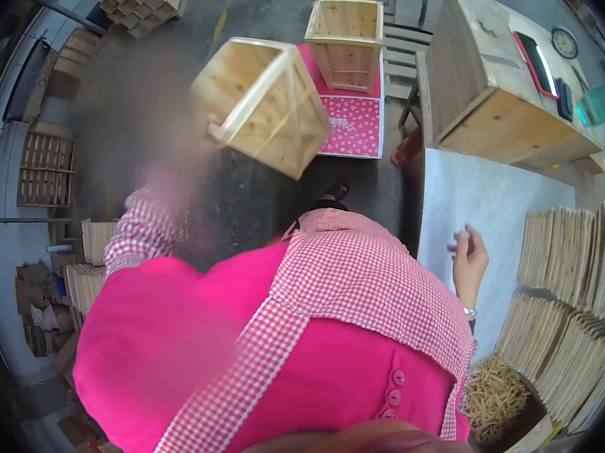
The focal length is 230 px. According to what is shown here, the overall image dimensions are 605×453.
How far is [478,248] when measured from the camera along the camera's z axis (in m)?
0.33

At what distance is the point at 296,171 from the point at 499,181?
676mm

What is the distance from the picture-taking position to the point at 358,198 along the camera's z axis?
1.30 m

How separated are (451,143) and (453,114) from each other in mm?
131

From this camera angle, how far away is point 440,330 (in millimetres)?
162

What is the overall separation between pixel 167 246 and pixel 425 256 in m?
0.65

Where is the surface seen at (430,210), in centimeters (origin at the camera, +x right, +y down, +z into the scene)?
(37.7, -4.2, 61.2)

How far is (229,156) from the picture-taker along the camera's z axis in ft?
4.82

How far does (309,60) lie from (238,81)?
48.9cm

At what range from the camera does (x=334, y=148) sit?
3.037ft

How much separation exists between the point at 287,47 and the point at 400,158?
973mm

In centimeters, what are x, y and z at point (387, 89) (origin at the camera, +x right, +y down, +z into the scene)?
(54.7, -86.3, 122.3)

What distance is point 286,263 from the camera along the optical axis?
190 millimetres

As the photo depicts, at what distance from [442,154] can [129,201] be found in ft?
2.56

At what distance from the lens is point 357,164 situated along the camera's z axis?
4.238 feet

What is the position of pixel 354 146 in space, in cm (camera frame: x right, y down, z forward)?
(21.7, -33.2, 91.2)

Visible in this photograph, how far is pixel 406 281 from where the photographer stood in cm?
18.8

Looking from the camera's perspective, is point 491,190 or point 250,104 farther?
point 491,190

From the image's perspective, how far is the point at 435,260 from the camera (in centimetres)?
60.4
